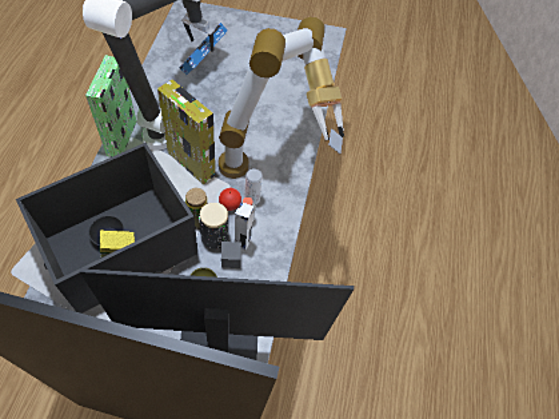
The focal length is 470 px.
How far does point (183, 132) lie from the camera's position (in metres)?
1.456

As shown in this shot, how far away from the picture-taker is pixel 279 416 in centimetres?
202.7

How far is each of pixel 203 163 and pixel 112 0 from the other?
0.535 meters

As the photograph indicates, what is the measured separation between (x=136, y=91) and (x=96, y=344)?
0.828m

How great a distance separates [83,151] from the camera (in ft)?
8.902

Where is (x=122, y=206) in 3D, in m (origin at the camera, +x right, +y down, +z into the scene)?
(-0.519, -0.012, 1.513)

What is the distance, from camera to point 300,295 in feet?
3.262

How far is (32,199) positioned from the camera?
1.267 meters

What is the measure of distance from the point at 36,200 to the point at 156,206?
1.234ft

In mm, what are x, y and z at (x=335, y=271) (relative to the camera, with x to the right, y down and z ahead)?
(283, 321, 2448)

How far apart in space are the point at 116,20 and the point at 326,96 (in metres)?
0.610

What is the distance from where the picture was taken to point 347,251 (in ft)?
8.266

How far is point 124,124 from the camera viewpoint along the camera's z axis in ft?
5.249

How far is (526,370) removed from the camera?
7.443 feet

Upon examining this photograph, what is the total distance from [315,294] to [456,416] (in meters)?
1.528

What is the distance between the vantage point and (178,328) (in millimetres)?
1206

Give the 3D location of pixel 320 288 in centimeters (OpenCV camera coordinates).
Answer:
(8.3, 16.2, 96.2)

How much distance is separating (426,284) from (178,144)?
153.0 centimetres
